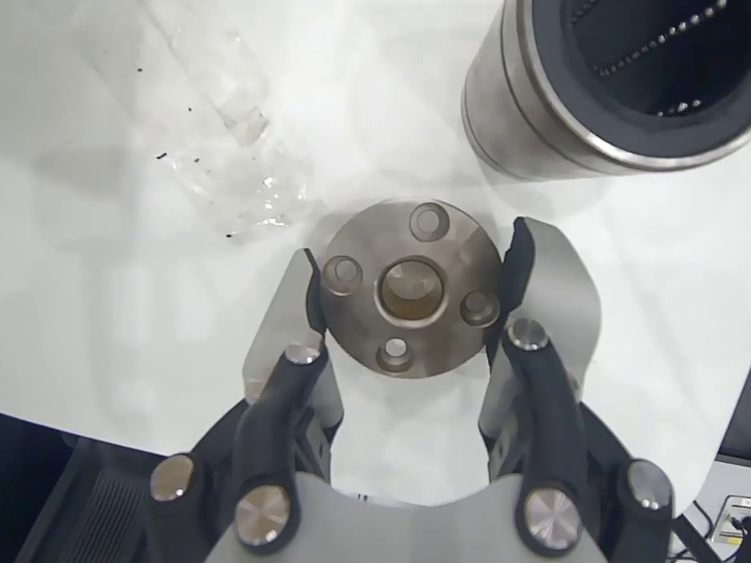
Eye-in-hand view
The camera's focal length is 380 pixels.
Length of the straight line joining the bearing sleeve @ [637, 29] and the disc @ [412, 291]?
8.8 centimeters
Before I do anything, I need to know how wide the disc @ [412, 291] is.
5.1 centimeters
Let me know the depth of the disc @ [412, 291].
11.1 centimeters
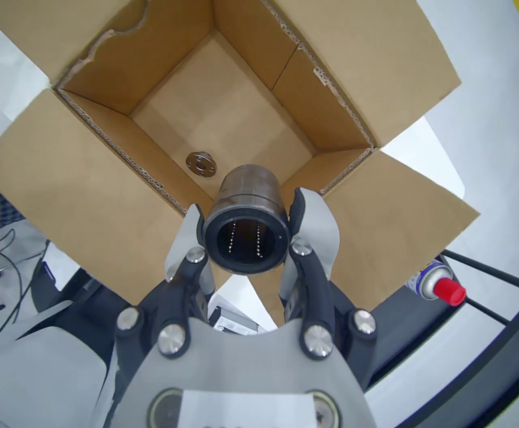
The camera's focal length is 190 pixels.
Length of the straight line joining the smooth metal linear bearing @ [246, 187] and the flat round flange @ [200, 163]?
25.2 centimeters
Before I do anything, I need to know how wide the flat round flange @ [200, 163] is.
5.4 centimeters
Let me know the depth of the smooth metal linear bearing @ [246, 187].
11.2 centimeters
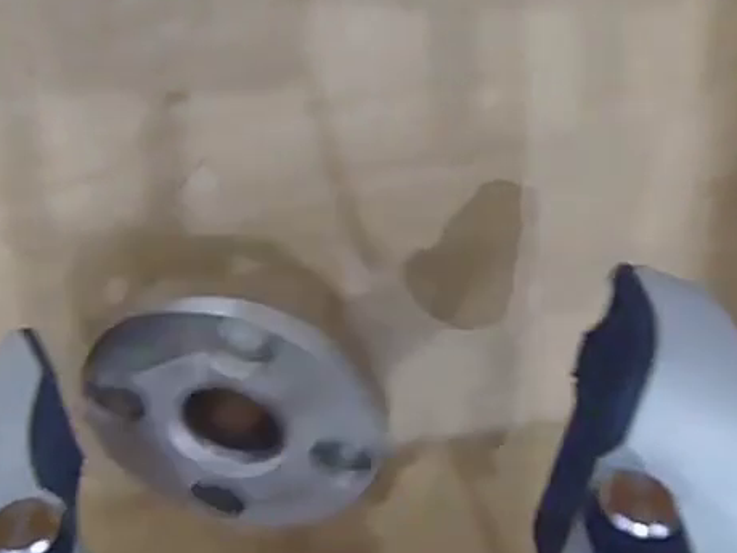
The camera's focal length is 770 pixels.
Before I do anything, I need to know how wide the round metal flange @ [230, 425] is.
6.1 centimeters
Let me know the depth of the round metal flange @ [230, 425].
15.3 centimeters
